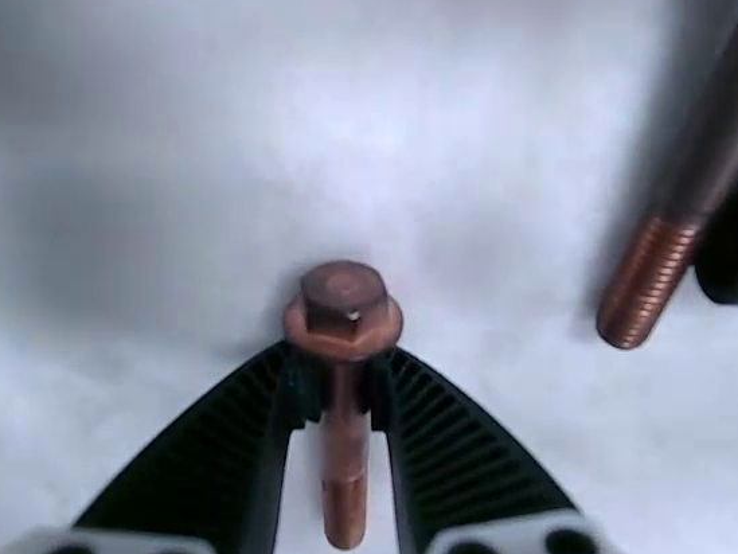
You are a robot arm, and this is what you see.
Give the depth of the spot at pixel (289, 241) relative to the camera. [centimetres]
11.1 cm
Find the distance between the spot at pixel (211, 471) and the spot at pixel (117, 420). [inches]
2.1 in
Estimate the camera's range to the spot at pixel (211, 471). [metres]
0.093 m
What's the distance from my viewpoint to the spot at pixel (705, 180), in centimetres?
9.1 cm
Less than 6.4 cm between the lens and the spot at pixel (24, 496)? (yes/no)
no
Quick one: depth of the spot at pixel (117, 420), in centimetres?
13.5 cm
